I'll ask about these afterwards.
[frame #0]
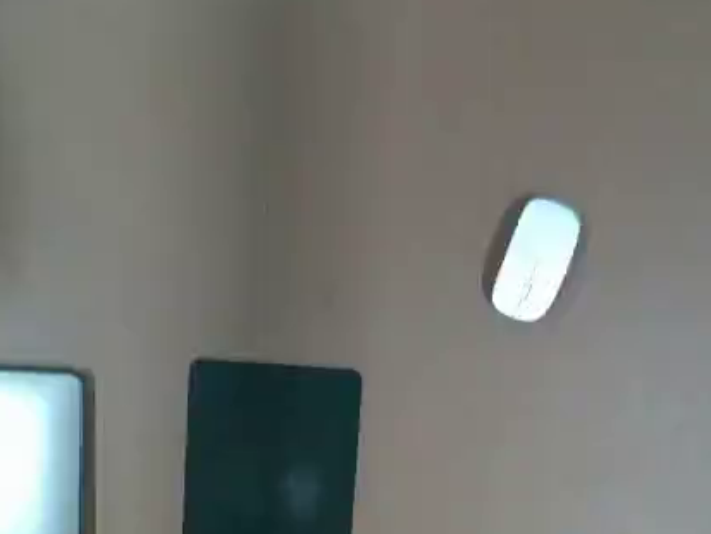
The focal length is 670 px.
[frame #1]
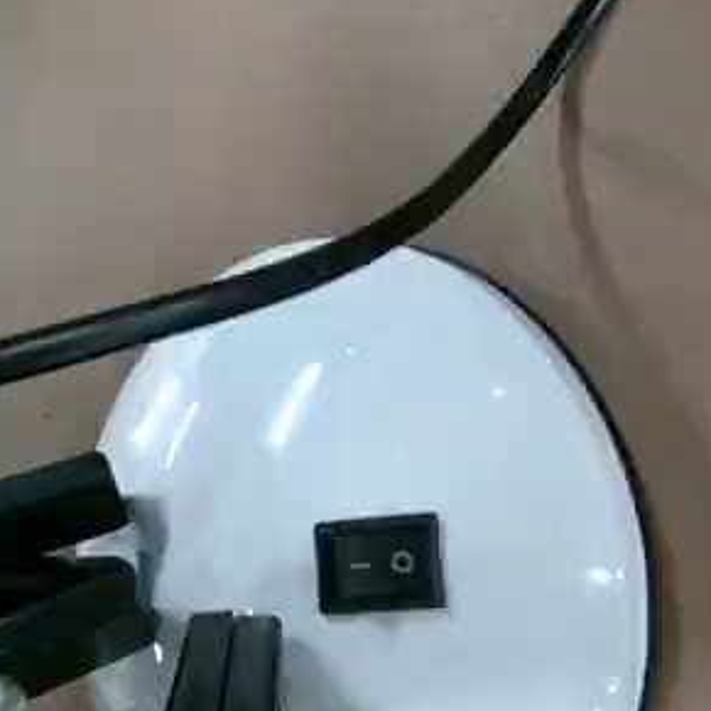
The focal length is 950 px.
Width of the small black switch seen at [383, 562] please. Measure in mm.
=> 16
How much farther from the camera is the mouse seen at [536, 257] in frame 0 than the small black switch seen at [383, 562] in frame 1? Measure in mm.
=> 434
